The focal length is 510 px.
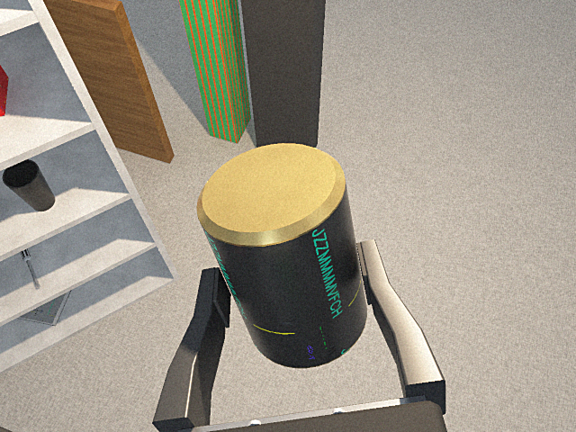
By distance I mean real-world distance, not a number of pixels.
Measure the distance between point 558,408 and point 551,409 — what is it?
19 mm

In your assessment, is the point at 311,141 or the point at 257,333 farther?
the point at 311,141

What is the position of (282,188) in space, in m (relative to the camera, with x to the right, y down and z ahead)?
(-0.003, -0.013, 0.242)

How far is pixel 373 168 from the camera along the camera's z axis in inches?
68.28

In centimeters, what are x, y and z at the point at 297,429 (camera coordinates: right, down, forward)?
(0.4, 8.2, 19.7)

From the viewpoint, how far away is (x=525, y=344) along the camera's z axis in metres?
1.428

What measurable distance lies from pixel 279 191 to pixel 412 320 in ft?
0.275

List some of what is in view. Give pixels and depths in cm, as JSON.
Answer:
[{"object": "can", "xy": [287, 251], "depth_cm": 22.6}]

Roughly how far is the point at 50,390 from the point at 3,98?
83.1cm

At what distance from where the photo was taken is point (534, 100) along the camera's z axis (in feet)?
6.158

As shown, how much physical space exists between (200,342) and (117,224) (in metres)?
1.183

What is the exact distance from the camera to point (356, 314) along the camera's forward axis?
11.18 inches

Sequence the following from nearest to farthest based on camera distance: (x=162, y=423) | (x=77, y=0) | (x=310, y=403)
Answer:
(x=162, y=423) → (x=77, y=0) → (x=310, y=403)

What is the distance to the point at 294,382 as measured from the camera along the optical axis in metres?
1.384

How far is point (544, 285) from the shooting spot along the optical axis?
1.514m

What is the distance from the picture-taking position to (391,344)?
231mm

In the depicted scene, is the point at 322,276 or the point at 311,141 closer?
the point at 322,276

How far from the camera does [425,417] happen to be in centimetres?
19.1
